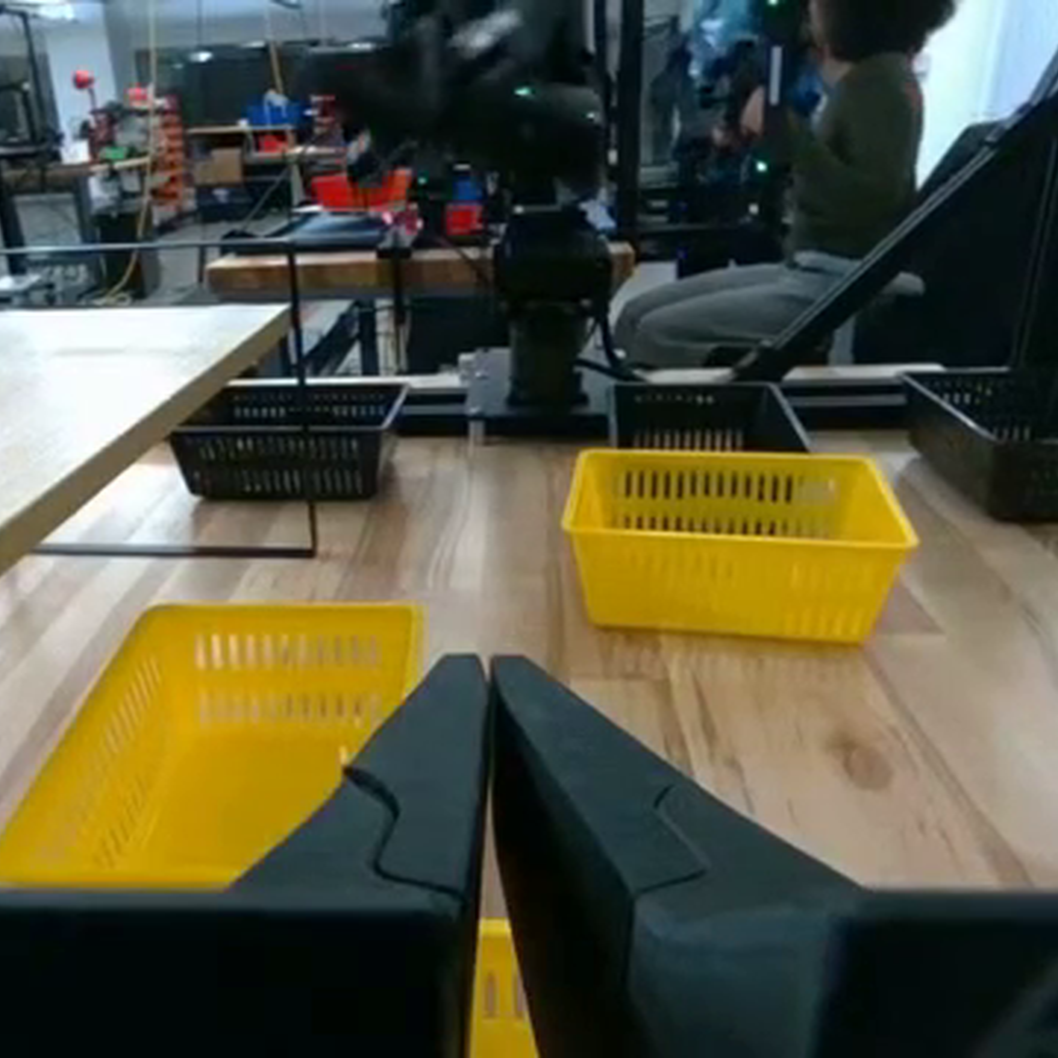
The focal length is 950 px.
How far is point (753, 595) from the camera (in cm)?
44.4
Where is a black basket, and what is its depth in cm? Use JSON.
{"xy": [1056, 451], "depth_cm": 54.2}
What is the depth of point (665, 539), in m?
0.441
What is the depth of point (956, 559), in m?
0.527
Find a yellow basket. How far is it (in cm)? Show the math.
Pixel: (736, 542)
Endpoints: (567, 530), (907, 554)
Apparent size = sqrt((907 - 567)^2 + (554 - 530)^2) = 341 px
Actual size ≈ 14.9 cm
Distance from the camera = focal length * actual size / apparent size = 950 * 14.9 / 341 = 41.5 cm
